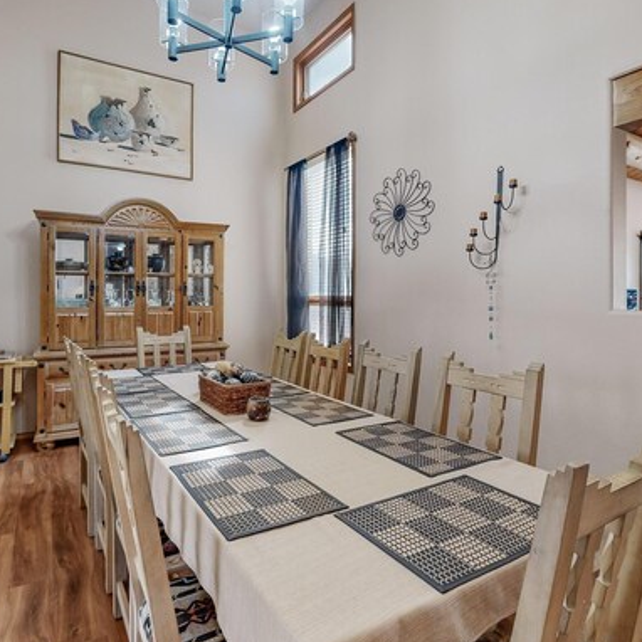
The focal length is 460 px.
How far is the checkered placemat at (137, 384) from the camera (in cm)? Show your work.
Endpoints: (113, 391), (168, 388)
Real size ≈ 28.0 cm
Size in the image = √((168 − 113)² + (391 − 388)²) = 55 px
Depth = focal length × real size / size in the image = 460 × 28.0 / 55 = 234.2 cm
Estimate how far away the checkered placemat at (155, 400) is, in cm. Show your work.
Endpoints: (120, 408), (187, 399)
Real size ≈ 29.9 cm
Size in the image = √((187 − 120)² + (408 − 399)²) = 68 px
Depth = focal length × real size / size in the image = 460 × 29.9 / 68 = 202.3 cm
